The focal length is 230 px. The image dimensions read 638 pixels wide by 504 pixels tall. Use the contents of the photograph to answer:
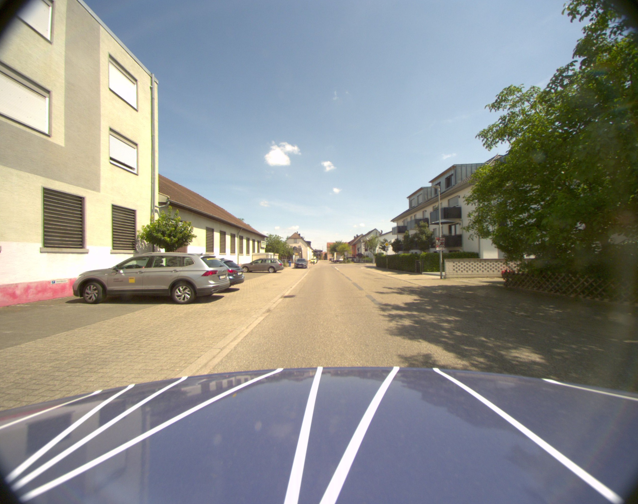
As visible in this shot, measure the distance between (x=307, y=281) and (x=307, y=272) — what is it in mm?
9007

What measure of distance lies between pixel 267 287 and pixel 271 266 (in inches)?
410

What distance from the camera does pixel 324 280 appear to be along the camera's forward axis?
1623 cm

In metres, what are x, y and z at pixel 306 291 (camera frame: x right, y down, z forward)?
(-0.65, 2.07, 11.90)

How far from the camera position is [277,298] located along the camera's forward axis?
9.24 metres

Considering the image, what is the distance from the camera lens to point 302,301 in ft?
28.2

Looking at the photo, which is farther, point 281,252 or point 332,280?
point 281,252

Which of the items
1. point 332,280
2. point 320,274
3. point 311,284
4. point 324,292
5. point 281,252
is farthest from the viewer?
point 281,252

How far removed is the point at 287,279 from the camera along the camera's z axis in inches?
673

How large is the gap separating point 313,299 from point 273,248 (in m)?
36.1

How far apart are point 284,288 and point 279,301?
10.7 ft

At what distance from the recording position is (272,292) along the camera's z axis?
35.4 feet

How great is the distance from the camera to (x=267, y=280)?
16.3 meters

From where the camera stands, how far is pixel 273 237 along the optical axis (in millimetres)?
45279

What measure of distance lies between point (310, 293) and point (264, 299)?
7.17 feet

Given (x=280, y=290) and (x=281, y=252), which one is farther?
(x=281, y=252)

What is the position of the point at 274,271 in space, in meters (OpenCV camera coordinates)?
(-4.60, 1.97, 23.28)

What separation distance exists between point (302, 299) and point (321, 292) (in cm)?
178

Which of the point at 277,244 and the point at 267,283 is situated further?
the point at 277,244

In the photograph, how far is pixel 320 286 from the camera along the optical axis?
1310cm

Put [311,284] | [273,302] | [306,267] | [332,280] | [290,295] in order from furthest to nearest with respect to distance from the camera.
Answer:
[306,267], [332,280], [311,284], [290,295], [273,302]

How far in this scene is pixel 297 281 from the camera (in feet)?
51.8

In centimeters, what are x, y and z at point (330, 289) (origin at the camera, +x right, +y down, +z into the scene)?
(61, 204, 1246)
